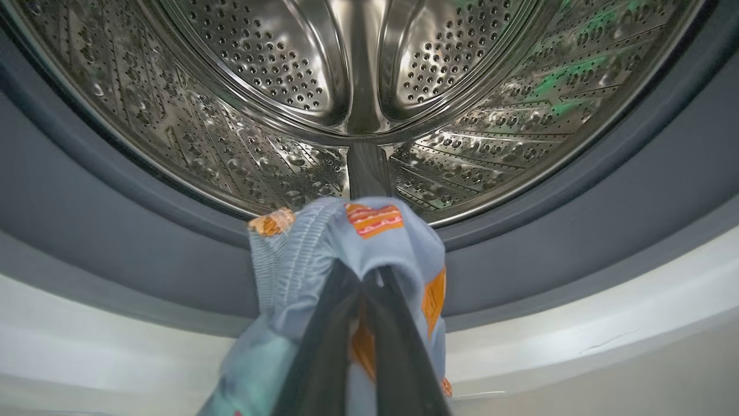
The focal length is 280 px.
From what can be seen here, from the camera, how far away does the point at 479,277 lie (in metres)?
0.192

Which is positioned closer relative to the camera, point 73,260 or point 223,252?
point 73,260

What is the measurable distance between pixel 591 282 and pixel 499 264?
0.052m

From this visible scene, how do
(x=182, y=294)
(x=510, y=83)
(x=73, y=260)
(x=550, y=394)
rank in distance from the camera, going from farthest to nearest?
(x=510, y=83) → (x=550, y=394) → (x=182, y=294) → (x=73, y=260)

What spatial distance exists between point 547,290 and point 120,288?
0.221 metres

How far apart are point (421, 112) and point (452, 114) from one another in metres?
0.046

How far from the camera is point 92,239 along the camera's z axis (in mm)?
126

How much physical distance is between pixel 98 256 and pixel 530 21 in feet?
1.486

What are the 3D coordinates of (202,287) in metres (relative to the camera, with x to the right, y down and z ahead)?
(-0.094, 0.048, 0.157)

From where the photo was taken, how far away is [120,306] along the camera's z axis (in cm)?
12.2

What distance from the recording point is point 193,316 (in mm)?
143

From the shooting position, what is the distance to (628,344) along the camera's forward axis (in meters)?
0.173

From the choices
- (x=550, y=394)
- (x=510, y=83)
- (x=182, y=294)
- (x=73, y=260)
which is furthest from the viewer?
(x=510, y=83)

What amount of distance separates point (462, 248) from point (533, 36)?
0.292m

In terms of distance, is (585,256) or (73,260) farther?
(585,256)

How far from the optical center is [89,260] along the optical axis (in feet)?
0.395

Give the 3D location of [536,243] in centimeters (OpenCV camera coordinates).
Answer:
(10.6, 2.7, 18.0)

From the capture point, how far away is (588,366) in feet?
0.615

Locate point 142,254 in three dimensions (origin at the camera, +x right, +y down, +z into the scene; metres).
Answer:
(-0.118, 0.028, 0.144)

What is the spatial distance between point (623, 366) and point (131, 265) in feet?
0.987

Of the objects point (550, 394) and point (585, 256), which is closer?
point (585, 256)

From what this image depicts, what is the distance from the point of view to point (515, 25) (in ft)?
1.139

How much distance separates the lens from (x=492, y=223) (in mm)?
212
